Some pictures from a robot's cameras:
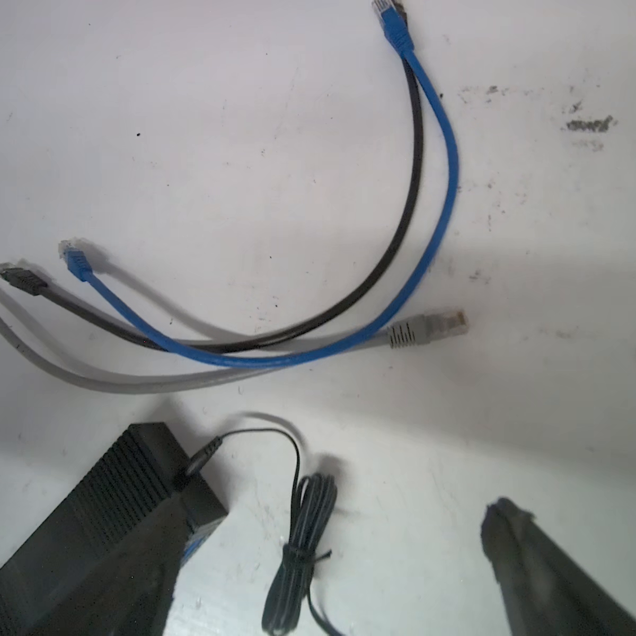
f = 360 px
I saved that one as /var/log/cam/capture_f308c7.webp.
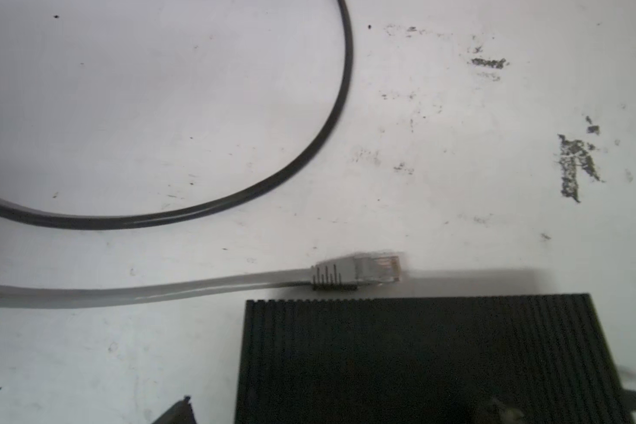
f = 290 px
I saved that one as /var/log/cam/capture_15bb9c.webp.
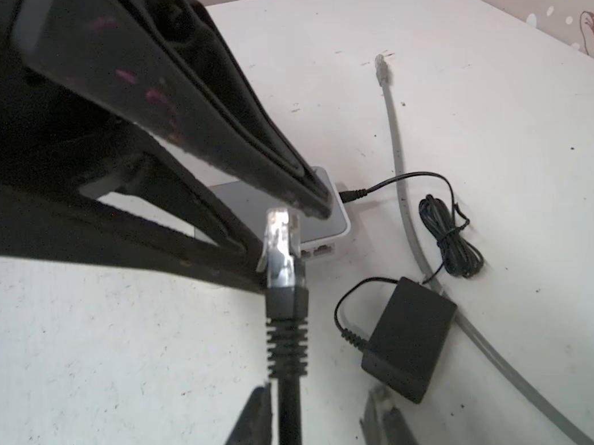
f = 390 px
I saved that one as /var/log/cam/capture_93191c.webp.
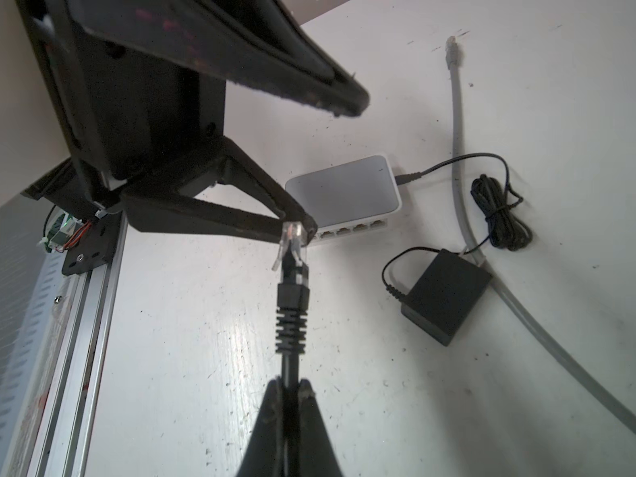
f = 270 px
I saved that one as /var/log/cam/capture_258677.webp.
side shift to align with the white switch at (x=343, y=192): 5 centimeters to the right
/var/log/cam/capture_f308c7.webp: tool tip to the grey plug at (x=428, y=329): 12 centimeters
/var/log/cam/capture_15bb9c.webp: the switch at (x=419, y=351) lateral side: Right
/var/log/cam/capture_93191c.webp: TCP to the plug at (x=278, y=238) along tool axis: 3 centimeters
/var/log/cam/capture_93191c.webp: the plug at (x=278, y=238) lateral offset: 1 centimeter to the left
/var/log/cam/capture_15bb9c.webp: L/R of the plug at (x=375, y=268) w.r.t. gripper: Right
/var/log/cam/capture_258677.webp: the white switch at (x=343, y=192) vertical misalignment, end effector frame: 1 centimeter up
